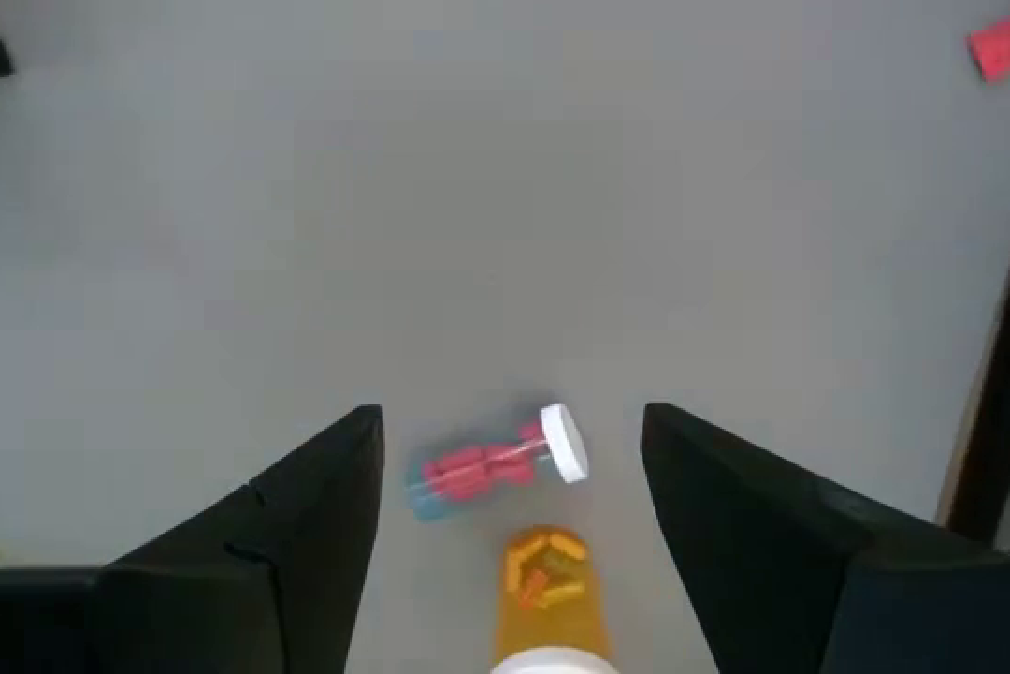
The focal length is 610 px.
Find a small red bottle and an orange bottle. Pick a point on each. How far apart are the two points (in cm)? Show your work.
Small red bottle: pixel (477, 467), depth: about 22.0 cm
Orange bottle: pixel (543, 575), depth: about 23.9 cm
Offset in the image plane: about 5.4 cm
Depth offset = 23.9 - 22.0 = 1.9 cm
Total distance = sqrt(offset in the image plane^2 + depth offset^2) = sqrt(5.4^2 + 1.9^2) = 5.7 cm
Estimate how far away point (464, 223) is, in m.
0.197
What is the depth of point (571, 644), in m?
0.205
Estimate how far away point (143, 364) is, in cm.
22.3
